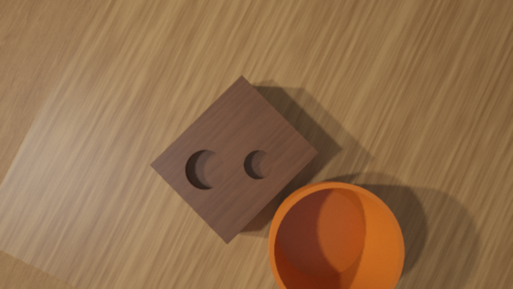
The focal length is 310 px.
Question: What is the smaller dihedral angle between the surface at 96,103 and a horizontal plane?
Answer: 0°.

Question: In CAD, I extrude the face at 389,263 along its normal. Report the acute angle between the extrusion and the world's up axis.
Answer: 88°.

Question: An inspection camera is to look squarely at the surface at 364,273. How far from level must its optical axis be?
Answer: 9°.

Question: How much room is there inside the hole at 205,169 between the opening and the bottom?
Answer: 1.1 cm.

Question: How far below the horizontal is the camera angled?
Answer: 88°.

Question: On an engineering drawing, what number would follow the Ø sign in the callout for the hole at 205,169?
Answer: 3.8 cm.

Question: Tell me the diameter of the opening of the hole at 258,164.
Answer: 2.8 cm.

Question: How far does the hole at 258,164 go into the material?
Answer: 1.0 cm.

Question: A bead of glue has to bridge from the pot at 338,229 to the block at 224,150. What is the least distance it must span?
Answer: 0.9 cm.

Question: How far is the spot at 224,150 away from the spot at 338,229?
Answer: 15.1 cm.

